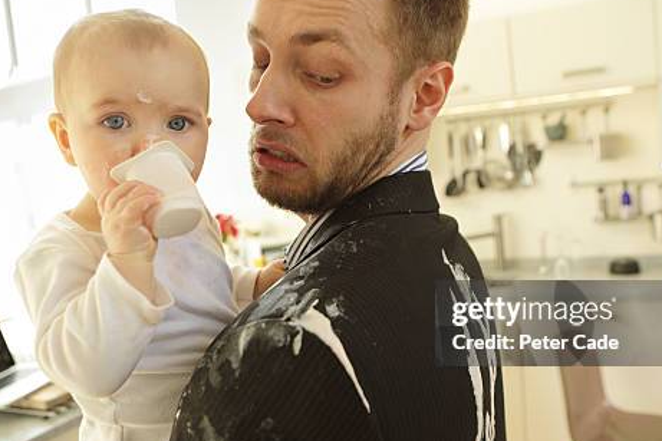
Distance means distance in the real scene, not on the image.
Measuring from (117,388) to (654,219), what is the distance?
3.06 metres

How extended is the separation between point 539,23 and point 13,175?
2367 millimetres

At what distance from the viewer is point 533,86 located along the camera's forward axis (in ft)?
9.83

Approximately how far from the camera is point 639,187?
3191 mm

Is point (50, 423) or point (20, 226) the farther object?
point (20, 226)

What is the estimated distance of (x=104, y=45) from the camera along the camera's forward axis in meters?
0.81

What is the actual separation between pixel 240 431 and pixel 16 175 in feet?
7.49

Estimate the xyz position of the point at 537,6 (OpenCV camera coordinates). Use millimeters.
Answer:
(1096, -1134, 3333)

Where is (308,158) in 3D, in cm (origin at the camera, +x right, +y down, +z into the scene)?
(-3, -7, 73)

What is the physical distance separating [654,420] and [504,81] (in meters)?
1.64

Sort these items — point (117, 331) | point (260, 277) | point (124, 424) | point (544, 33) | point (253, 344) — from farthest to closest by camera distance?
point (544, 33), point (260, 277), point (124, 424), point (117, 331), point (253, 344)

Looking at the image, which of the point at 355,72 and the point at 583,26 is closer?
the point at 355,72

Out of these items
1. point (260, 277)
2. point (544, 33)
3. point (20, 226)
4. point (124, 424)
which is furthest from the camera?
point (544, 33)

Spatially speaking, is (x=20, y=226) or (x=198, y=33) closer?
(x=20, y=226)

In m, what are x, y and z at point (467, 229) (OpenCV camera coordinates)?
(0.77, 0.05, 3.55)

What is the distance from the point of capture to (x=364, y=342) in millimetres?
541

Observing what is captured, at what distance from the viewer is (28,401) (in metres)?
1.73

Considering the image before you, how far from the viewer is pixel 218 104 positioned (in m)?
3.29

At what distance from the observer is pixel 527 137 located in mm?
3401

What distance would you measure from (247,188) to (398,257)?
3.12m

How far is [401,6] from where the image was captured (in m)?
0.74

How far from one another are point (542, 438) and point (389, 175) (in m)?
2.67

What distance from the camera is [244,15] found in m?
3.19
